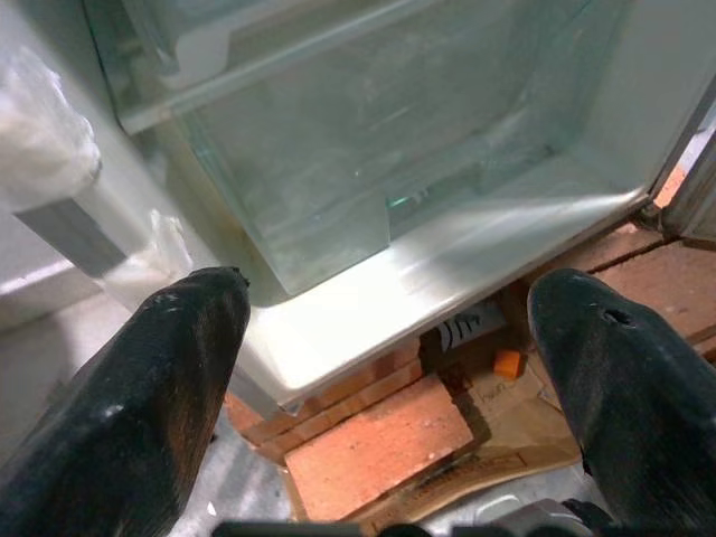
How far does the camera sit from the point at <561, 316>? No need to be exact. 9 cm.
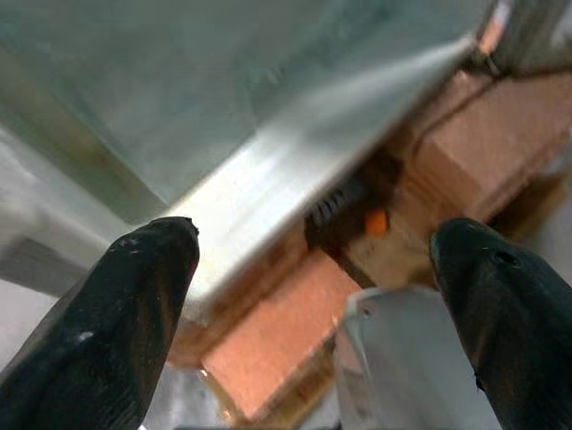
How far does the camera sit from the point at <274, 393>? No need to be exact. 44 cm.
